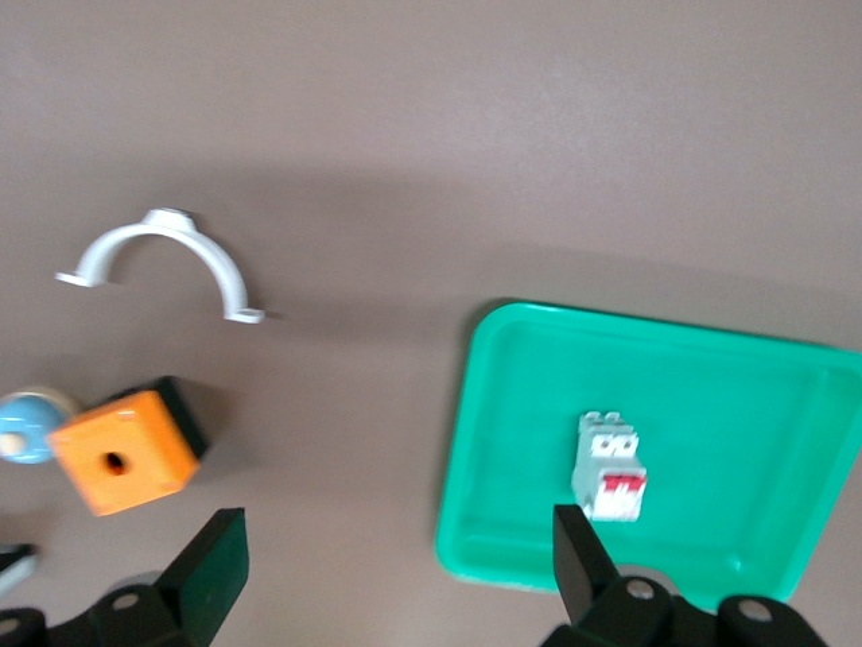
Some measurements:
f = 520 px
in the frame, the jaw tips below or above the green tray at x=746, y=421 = Below.
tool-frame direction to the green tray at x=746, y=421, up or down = Down.
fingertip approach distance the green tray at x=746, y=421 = 278 mm.
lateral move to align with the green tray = 285 mm right.
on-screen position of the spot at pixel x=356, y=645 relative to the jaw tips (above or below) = Below.
